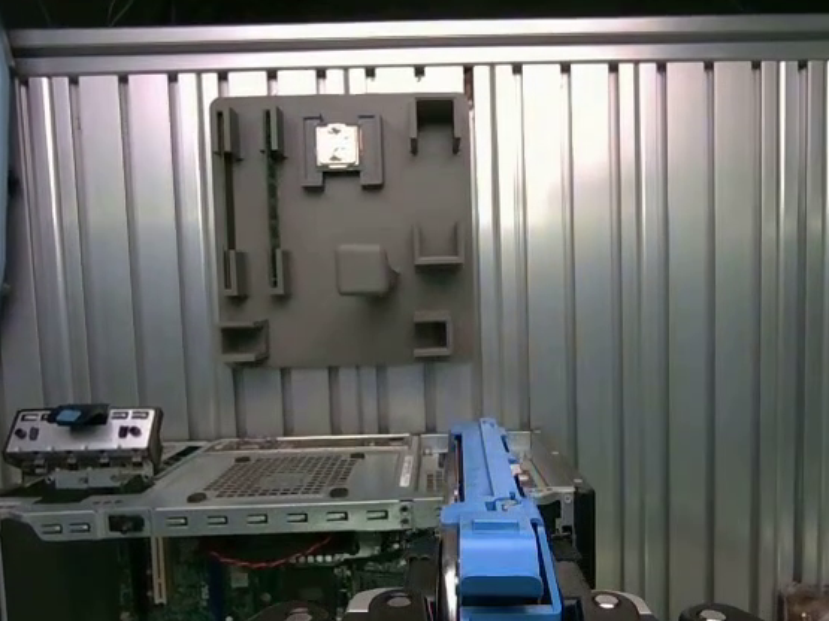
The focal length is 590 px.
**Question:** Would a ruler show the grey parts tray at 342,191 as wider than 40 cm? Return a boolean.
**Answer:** False

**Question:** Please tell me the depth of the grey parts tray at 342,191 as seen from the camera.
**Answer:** Close to 47.3 cm.

